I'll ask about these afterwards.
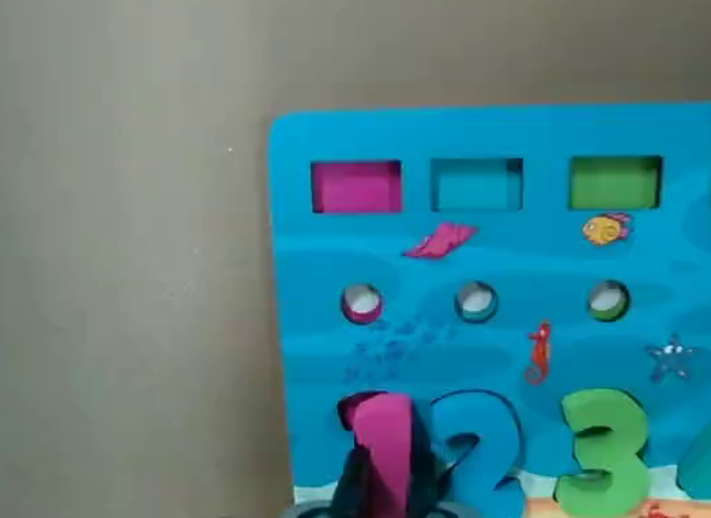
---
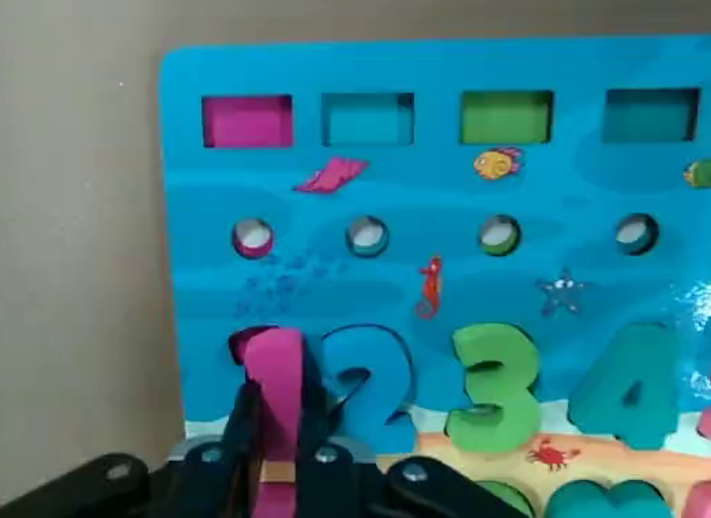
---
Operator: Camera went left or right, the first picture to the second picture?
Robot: Right.
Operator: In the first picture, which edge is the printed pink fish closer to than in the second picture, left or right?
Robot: Right.
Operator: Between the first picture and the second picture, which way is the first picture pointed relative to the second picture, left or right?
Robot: Left.
